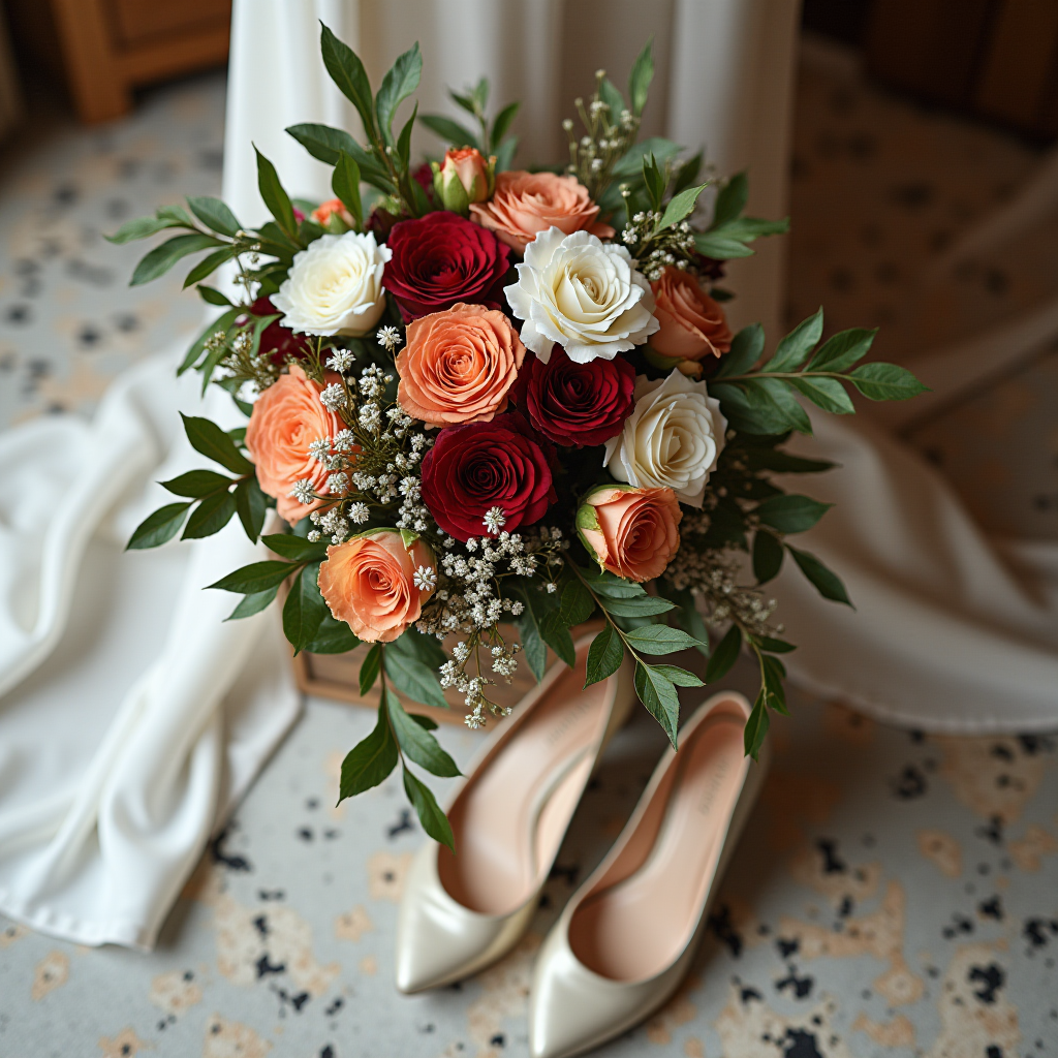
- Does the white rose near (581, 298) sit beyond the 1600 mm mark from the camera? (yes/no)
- No
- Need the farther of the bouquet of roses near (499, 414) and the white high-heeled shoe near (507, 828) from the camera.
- The white high-heeled shoe
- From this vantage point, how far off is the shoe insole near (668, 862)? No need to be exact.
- Roughly 899 mm
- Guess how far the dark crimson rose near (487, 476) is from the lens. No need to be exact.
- Roughly 719 mm
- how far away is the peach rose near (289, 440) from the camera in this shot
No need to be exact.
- Roughly 741 mm
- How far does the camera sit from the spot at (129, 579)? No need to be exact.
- Roughly 1041 mm
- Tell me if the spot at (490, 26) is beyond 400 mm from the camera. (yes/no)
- Yes
